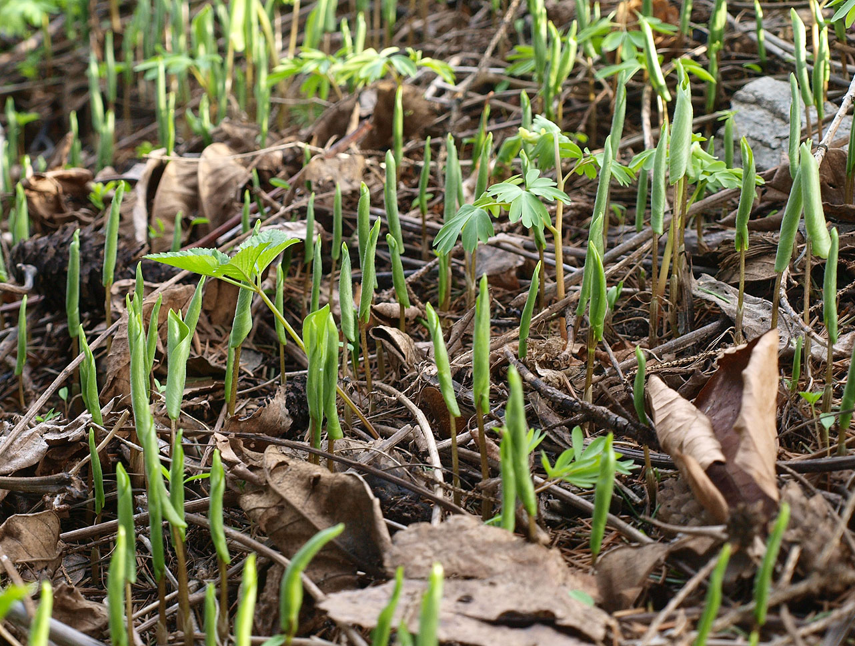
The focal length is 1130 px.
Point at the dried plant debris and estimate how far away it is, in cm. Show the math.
Position in the image: (726, 430)
Endpoints: (719, 520), (733, 349)
Apparent size = sqrt((733 - 719)^2 + (520 - 349)^2) = 172 px
True size: about 7.0 cm
Depth = focal length * true size / apparent size = 1130 * 7.0 / 172 = 46.0 cm
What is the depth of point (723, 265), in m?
0.65
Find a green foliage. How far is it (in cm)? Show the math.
Position in the image: (236, 263)
Endpoints: (145, 257), (296, 241)
Apparent size = sqrt((296 - 145)^2 + (257 - 241)^2) = 152 px
True size: about 6.9 cm
Depth = focal length * true size / apparent size = 1130 * 6.9 / 152 = 51.3 cm
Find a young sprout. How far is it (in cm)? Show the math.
Position in the image: (482, 376)
Endpoints: (482, 275), (484, 520)
Apparent size = sqrt((484 - 482)^2 + (520 - 275)^2) = 245 px
True size: about 10.1 cm
Depth = focal length * true size / apparent size = 1130 * 10.1 / 245 = 46.6 cm
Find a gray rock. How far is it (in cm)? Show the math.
Position in the image: (769, 121)
Endpoints: (719, 131), (849, 119)
Apparent size = sqrt((849 - 719)^2 + (131 - 119)^2) = 131 px
True size: about 8.8 cm
Depth = focal length * true size / apparent size = 1130 * 8.8 / 131 = 75.9 cm
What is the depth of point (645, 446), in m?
0.49
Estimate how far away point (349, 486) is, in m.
0.48
